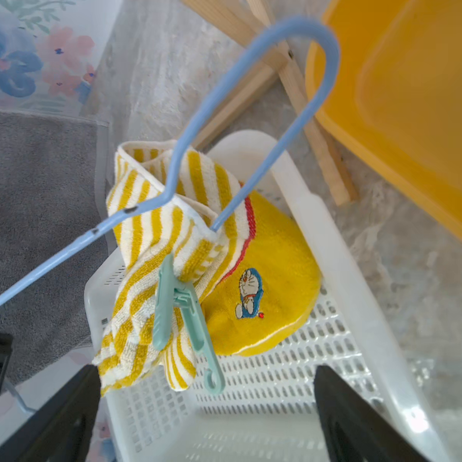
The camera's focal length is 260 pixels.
claw tip to the yellow-and-white striped towel @ [171, 230] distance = 9 cm
claw alignment to the white basket @ [258, 422] = 5 cm to the right, then 22 cm down
jaw tip to the green clothespin @ [176, 294] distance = 7 cm
depth to the white basket @ [258, 422] = 29 cm
